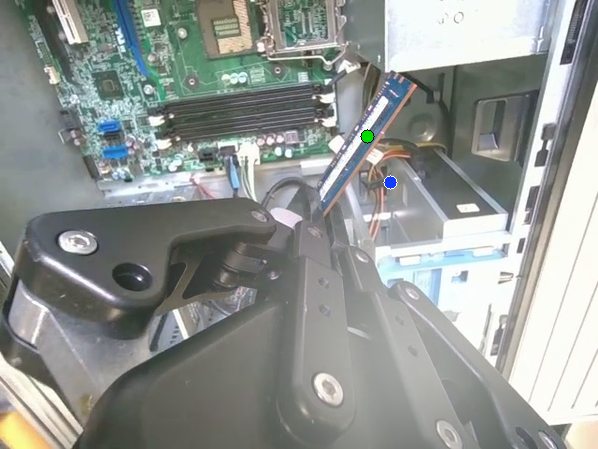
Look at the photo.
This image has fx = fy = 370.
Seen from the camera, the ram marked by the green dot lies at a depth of 135 mm.
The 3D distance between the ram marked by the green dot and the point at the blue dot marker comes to 236 mm.
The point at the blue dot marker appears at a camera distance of 363 mm.
